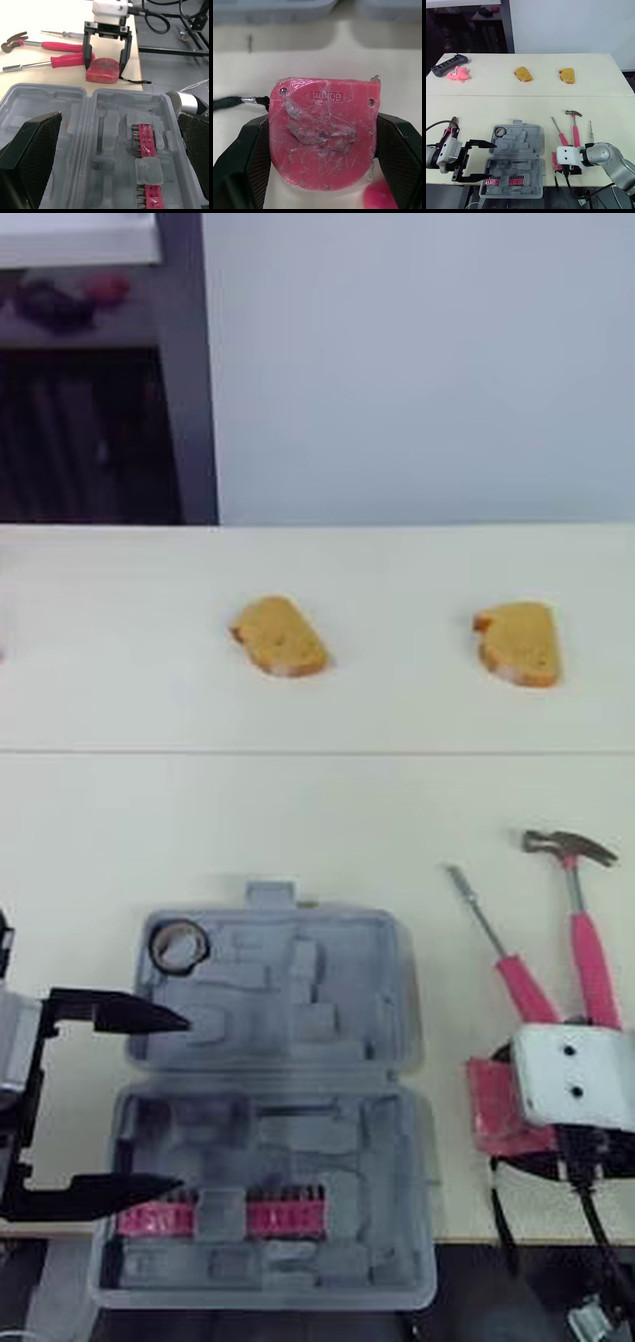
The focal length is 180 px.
distance from the point at (277, 143) to the red tape measure at (323, 131) is roughly 2 cm
The distance between the lens and the red tape measure at (323, 131) is 9 cm.
The Euclidean distance from the point at (318, 7) to the point at (318, 68) measures 3 cm.
The point at (318, 68) lies at roughly 11 cm from the camera.
